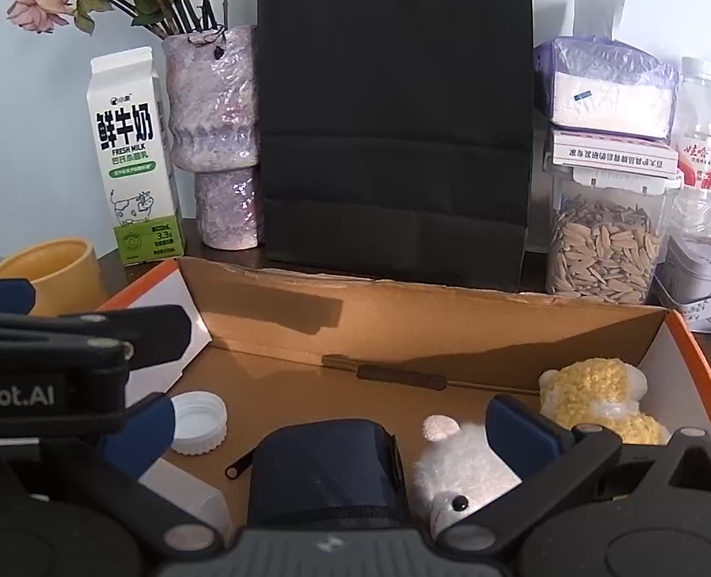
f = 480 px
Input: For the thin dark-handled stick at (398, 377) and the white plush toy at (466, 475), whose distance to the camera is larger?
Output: The thin dark-handled stick is the more distant one.
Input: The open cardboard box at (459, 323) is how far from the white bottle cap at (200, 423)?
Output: Just about 0.161 m.
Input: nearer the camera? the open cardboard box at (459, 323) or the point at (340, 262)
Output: The open cardboard box at (459, 323) is nearer.
